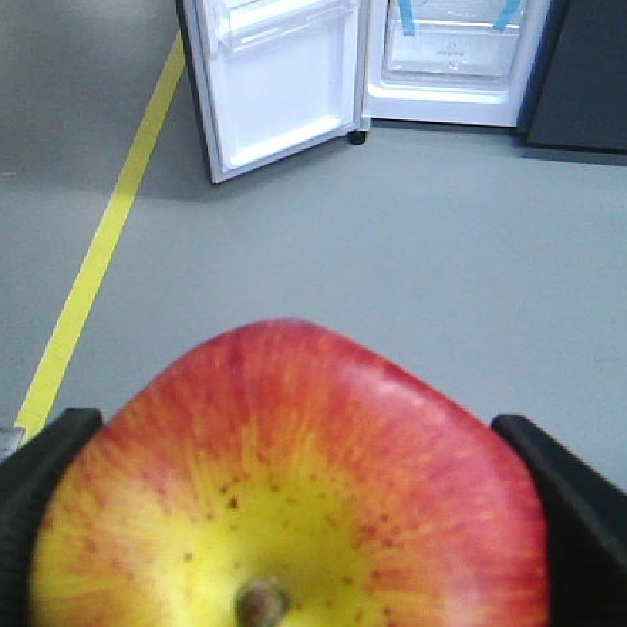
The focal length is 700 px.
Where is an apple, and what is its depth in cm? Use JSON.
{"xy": [289, 495], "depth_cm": 8.9}
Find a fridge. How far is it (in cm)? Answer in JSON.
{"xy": [302, 54], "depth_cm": 142.6}
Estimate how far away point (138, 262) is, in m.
1.51
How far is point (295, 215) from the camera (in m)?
1.57
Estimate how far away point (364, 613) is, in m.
0.08
